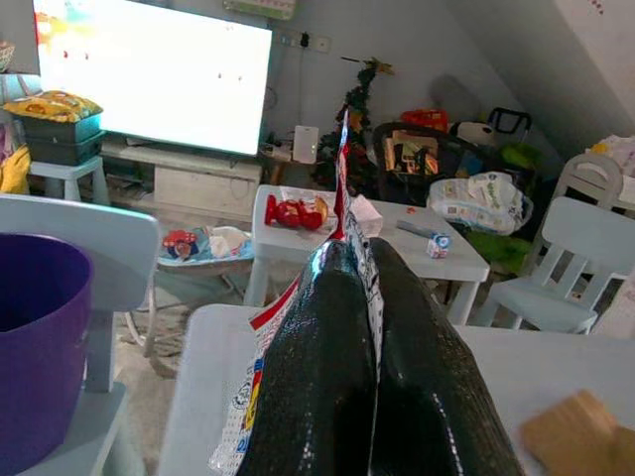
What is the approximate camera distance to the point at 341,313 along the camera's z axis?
6.4 cm

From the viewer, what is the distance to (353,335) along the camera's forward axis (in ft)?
0.20

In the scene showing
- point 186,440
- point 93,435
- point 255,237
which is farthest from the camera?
point 255,237

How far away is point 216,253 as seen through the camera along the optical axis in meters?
1.53

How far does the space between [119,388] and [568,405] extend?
2.644 feet

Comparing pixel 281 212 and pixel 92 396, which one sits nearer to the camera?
pixel 92 396

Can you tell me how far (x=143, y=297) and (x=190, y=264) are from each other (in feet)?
1.10

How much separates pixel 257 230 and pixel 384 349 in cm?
110.1

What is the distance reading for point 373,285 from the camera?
0.07 m

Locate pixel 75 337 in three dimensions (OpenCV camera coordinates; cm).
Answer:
(-34.6, 15.4, 57.9)

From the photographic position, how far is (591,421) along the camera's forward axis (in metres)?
0.28

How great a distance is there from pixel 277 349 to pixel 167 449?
0.20 m

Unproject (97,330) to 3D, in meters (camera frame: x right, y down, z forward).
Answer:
(-0.414, 0.189, 0.760)

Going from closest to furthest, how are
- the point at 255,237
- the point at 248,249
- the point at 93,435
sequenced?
1. the point at 93,435
2. the point at 255,237
3. the point at 248,249

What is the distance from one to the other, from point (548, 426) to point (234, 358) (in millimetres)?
219

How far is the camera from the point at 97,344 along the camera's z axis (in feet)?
2.51

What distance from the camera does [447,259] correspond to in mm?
1202

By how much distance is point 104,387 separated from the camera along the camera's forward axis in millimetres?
798

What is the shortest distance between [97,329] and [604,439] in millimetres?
780

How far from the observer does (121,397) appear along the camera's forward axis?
2.588 ft

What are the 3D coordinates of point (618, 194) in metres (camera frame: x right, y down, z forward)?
(1.127, -0.134, 1.503)

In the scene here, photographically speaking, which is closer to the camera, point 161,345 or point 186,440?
point 186,440

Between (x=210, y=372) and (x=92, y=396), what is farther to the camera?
(x=92, y=396)
